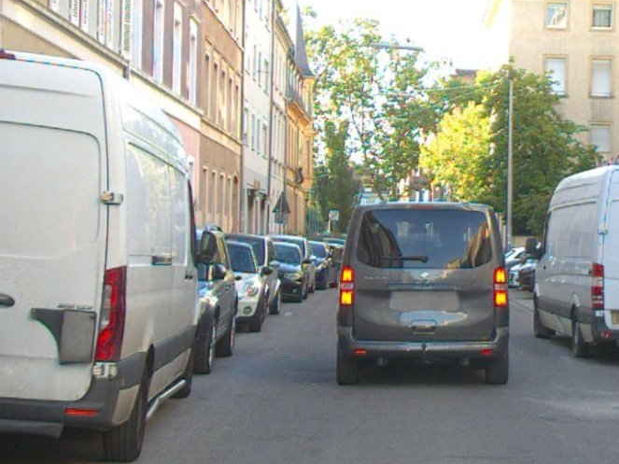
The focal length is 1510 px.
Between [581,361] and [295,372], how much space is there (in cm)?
403

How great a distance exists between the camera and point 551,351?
21185mm

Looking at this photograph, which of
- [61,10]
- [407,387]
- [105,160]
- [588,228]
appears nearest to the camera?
[105,160]

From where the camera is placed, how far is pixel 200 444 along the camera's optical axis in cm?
1167

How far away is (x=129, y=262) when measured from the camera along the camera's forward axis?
9.63 metres

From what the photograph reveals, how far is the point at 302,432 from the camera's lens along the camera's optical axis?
1216cm

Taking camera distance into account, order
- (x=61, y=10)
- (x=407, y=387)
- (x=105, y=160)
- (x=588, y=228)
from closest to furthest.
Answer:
(x=105, y=160)
(x=407, y=387)
(x=588, y=228)
(x=61, y=10)

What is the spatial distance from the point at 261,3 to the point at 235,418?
177 ft

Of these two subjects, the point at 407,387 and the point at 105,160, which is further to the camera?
the point at 407,387

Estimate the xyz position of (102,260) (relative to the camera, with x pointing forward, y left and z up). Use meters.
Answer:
(9.44, 1.27, -0.17)

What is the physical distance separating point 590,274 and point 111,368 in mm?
11401

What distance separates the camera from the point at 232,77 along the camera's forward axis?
178ft

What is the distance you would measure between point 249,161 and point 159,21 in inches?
915

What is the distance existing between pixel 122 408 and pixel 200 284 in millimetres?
5415

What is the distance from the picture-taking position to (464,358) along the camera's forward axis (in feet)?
50.1

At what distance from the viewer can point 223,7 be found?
168 feet

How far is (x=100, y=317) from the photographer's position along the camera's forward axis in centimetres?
945

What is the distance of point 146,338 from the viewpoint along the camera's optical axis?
419 inches

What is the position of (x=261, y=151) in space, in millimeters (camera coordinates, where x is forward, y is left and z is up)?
(66169, 2046, 3346)

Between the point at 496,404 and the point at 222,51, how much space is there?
3738 cm

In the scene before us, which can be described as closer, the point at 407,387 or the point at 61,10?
the point at 407,387

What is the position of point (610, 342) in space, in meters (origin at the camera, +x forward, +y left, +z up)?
(20.56, -4.15, -1.45)
